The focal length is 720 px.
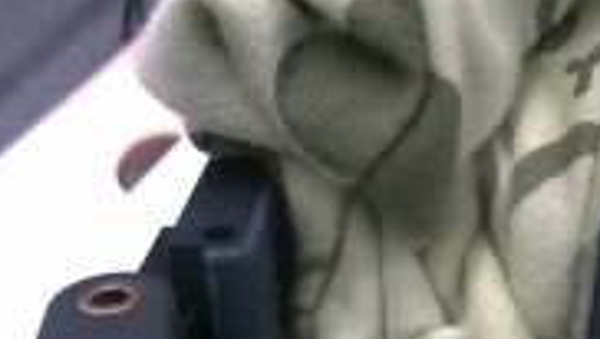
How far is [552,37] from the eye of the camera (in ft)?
0.315

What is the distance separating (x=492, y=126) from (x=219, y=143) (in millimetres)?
39

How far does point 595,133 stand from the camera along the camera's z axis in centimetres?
8.9

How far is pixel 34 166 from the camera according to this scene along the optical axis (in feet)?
1.454

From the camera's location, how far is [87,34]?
5.443 ft

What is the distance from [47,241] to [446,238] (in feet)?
1.140

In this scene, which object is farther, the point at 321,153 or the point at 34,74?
the point at 34,74

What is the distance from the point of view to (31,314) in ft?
1.222

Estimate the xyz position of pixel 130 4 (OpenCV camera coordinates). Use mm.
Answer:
(-375, -364, 1705)

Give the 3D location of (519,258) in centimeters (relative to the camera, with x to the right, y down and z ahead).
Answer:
(2.9, 1.1, 9.0)

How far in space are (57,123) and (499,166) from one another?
410 millimetres

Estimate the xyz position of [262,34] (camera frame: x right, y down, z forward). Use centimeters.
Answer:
(-0.4, -1.6, 9.0)

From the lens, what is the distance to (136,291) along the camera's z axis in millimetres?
83

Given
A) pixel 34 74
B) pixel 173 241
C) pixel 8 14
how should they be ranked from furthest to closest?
pixel 8 14 → pixel 34 74 → pixel 173 241

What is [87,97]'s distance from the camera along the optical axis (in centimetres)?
47.7

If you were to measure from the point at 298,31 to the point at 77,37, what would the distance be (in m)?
1.657

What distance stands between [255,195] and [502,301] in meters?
0.035

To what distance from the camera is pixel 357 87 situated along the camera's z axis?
9.2 centimetres

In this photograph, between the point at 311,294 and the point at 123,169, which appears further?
the point at 123,169

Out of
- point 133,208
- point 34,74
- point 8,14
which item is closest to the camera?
point 133,208

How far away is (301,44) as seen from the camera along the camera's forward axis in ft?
0.302
